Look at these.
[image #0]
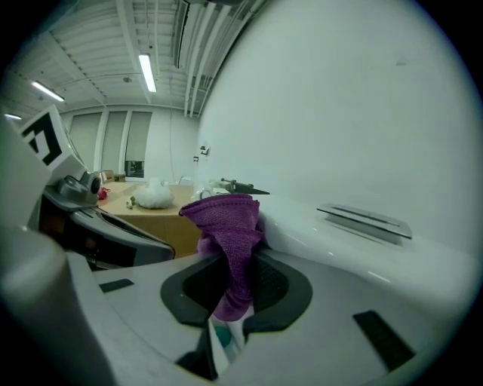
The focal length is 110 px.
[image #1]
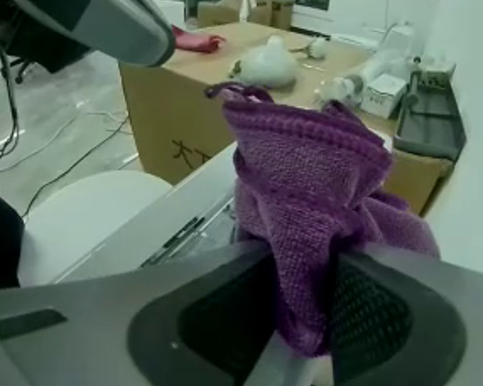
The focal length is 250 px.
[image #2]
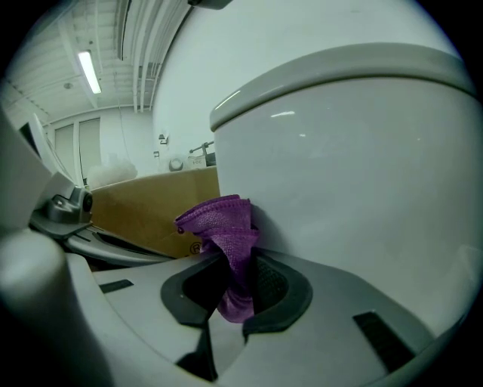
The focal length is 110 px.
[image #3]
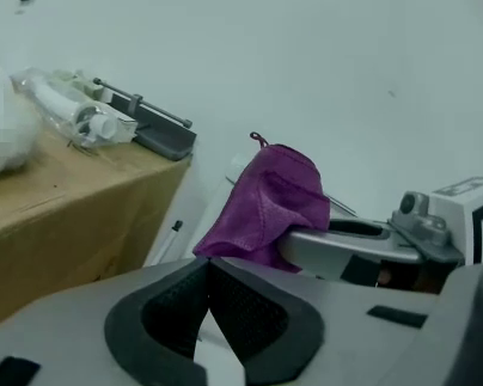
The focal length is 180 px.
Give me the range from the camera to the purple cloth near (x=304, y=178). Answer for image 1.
It's 9.5 cm away.

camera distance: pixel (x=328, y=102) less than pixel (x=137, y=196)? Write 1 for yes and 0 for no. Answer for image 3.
0

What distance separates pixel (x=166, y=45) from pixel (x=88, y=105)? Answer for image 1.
Close to 194.1 cm.

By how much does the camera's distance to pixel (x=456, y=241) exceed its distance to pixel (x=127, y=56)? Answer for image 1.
Estimated 10.5 cm.

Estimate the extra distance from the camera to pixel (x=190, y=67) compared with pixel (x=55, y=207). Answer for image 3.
26.5 cm more distance.

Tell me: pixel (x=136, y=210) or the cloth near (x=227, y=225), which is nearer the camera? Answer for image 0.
Pretty sure it's the cloth near (x=227, y=225).

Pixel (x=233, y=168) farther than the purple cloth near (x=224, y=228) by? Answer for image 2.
About 2.3 cm further away.

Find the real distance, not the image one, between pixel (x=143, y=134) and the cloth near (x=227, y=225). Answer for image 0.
Close to 418.3 cm.

